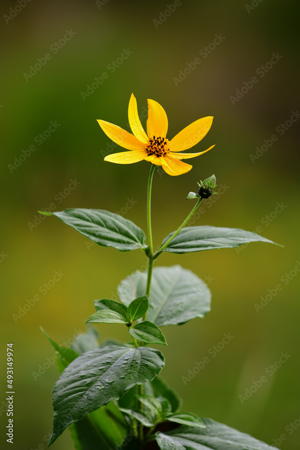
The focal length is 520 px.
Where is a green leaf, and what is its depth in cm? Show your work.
Location: (210, 238)
Edge pixels: (162, 242), (282, 245)
Span in the image = √((282 - 162)² + (245 - 242)²) = 120 px
Actual span ≈ 6.5 cm
Distance = focal length · actual span / span in the image = 520 · 6.5 / 120 = 28.2 cm
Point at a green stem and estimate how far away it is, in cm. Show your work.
Location: (149, 236)
Edge pixels: (145, 319), (152, 164)
Span in the image = √((152 - 145)² + (319 - 164)²) = 155 px
Actual span ≈ 8.7 cm
Distance = focal length · actual span / span in the image = 520 · 8.7 / 155 = 29.2 cm
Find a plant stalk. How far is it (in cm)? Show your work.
Location: (177, 230)
Edge pixels: (154, 258), (202, 199)
Span in the image = √((202 - 154)² + (258 - 199)²) = 76 px
Actual span ≈ 4.3 cm
Distance = focal length · actual span / span in the image = 520 · 4.3 / 76 = 29.4 cm
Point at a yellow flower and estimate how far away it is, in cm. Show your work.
Location: (155, 139)
Edge pixels: (103, 130), (213, 146)
Span in the image = √((213 - 103)² + (146 - 130)²) = 111 px
Actual span ≈ 6.2 cm
Distance = focal length · actual span / span in the image = 520 · 6.2 / 111 = 29.0 cm
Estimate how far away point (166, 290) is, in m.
0.358
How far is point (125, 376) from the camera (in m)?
0.253
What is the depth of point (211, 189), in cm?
28.1
